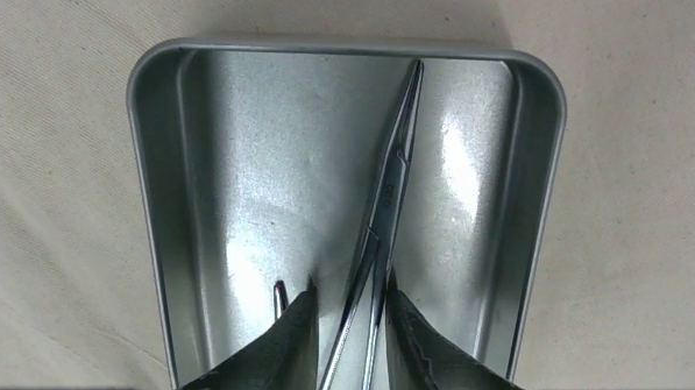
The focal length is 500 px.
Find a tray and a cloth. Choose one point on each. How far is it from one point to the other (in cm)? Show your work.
Tray: pixel (262, 113), depth ~ 12.7 cm
Cloth: pixel (694, 283), depth ~ 14.5 cm
Gap across the image ~ 12.9 cm
Depth gap = 14.5 - 12.7 = 1.8 cm
Straight-line distance = sqrt(gap across the image**2 + depth gap**2) = sqrt(12.9**2 + 1.8**2) = 13.0 cm
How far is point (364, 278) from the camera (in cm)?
14.8
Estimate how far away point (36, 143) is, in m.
0.131
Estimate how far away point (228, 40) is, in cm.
11.1
